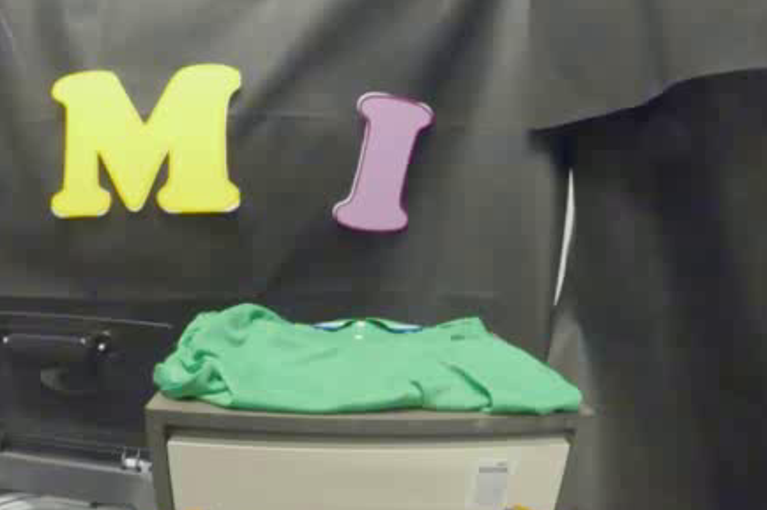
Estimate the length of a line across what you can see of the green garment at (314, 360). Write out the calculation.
Actual size ≈ 36.8 cm
Edges: (173, 352), (561, 376)
Size in the image = √((561 − 173)² + (376 − 352)²) = 389 px
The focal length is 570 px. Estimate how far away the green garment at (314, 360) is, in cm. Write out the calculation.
Distance from the camera = focal length × actual size ÷ size in the image = 570 × 36.8 ÷ 389 = 53.9 cm
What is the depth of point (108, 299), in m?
0.993
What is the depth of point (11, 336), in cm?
98.1
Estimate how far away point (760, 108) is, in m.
0.532
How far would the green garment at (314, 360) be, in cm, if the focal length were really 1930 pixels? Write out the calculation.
Distance from the camera = focal length × actual size ÷ size in the image = 1930 × 36.8 ÷ 389 = 182.6 cm
